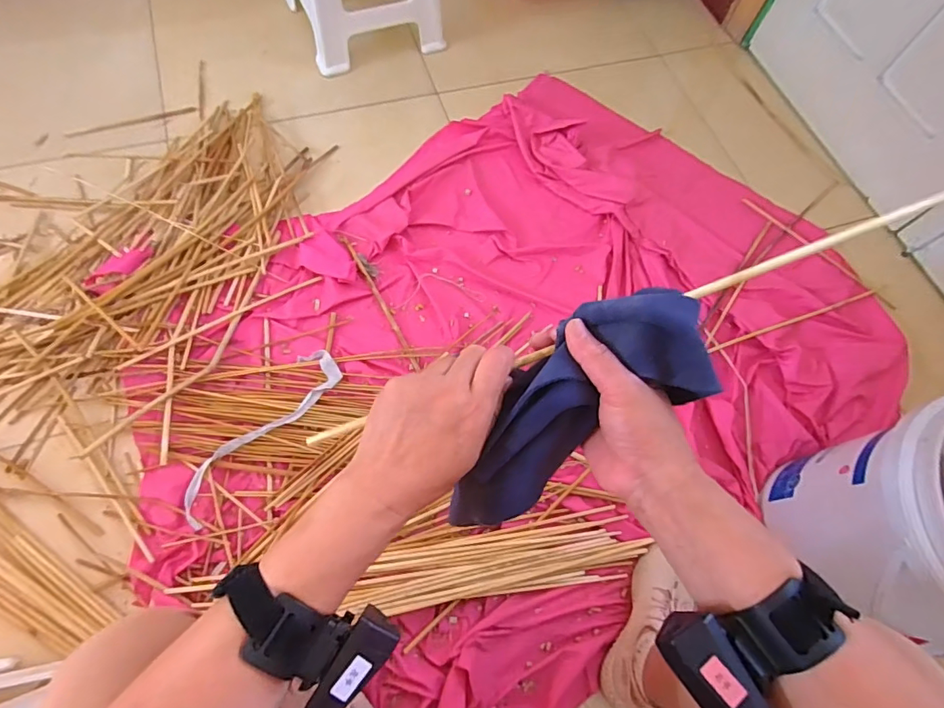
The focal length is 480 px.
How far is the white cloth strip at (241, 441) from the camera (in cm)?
75.3
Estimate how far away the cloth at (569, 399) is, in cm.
33.1
